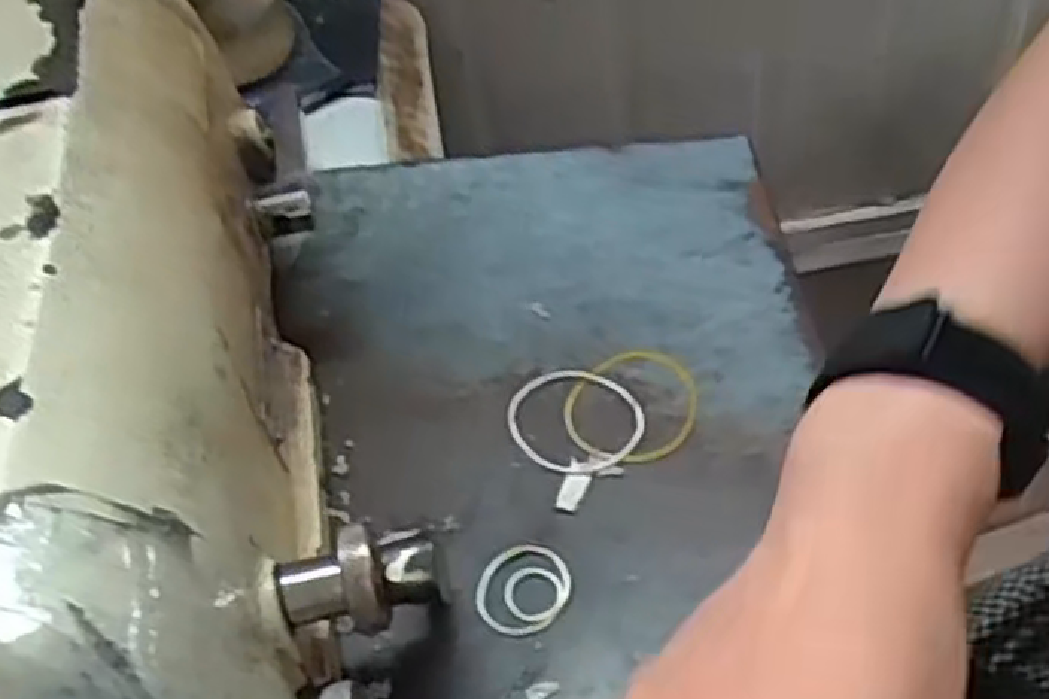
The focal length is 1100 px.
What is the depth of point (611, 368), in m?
0.444
